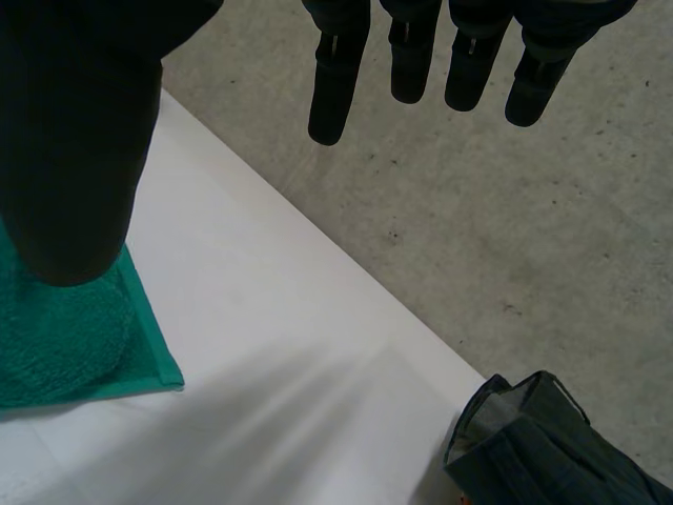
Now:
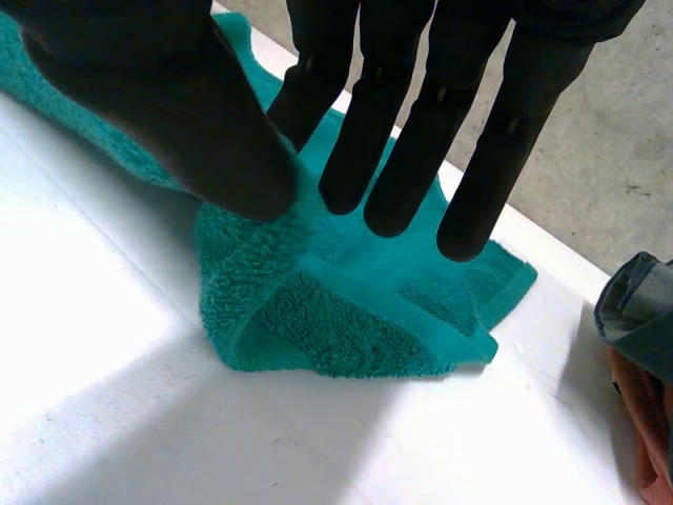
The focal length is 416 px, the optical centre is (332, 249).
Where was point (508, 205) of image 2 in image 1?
[407, 310]
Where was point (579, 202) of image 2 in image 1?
[466, 314]
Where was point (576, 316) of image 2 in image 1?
[445, 427]
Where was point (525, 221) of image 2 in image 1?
[420, 326]
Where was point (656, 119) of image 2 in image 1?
[525, 252]
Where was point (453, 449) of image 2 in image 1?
out of view
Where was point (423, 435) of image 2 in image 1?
out of view
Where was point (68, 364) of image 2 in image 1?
out of view
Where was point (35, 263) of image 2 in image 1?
out of view
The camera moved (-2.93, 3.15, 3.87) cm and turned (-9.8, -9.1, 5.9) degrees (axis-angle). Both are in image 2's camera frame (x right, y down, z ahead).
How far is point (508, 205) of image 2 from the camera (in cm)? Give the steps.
Match in image 1: (407, 310)
Lens distortion: small
Corrected for the turn = (407, 310) rotated by (9.8, 9.1, -5.9) degrees = (479, 228)
Disparity in x = 479 - 508 = -29 px
Pixels from centre = 479 - 332 = 147 px
Depth = (focal length * move right - pixels from centre * move ahead) / disparity = (416 * (-2.93) - 147 * 3.87) / (-29) = (-1218.88 - 568.89) / (-29) = -1787.77 / (-29) = 61.6 cm
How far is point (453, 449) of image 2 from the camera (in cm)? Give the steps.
Match in image 1: out of view, so can't triangulate
Depth ≈ 19.0 cm
